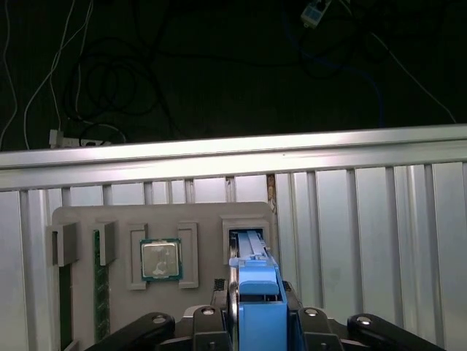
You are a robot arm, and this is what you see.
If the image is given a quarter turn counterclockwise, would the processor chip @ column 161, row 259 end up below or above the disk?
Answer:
below
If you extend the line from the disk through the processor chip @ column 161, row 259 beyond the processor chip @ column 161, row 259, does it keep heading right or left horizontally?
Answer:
left
